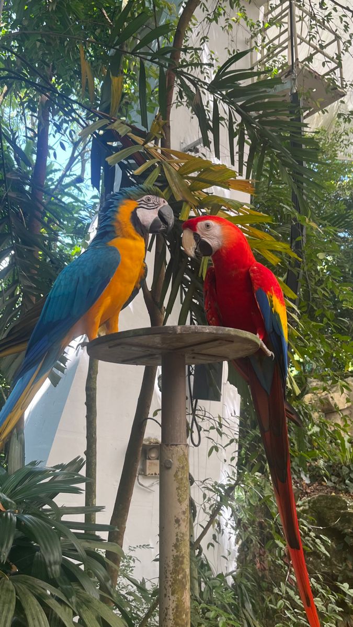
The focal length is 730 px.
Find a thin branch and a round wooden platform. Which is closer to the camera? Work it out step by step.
Thin branch: at (91, 438), depth ≈ 226.9 cm
Round wooden platform: at (173, 344), depth ≈ 151.6 cm
Comparison: 151.6 < 226.9
Closer to the camera: round wooden platform
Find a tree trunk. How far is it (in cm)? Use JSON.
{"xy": [136, 429], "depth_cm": 208.1}
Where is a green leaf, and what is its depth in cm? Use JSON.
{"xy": [143, 94], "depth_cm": 202.8}
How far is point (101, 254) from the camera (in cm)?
170.5
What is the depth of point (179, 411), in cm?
156.8
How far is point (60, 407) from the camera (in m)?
2.786
